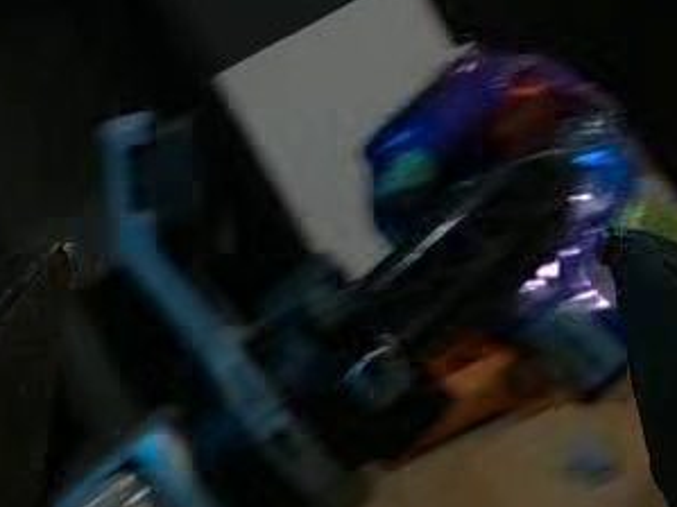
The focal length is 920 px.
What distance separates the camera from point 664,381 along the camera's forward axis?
0.100 metres

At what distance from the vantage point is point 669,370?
9.9cm

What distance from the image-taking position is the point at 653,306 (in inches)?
4.08

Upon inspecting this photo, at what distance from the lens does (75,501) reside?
0.253 metres

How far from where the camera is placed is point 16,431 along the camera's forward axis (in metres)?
0.087

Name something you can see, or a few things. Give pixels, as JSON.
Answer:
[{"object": "can", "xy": [506, 145]}]

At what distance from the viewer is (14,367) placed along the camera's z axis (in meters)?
0.086
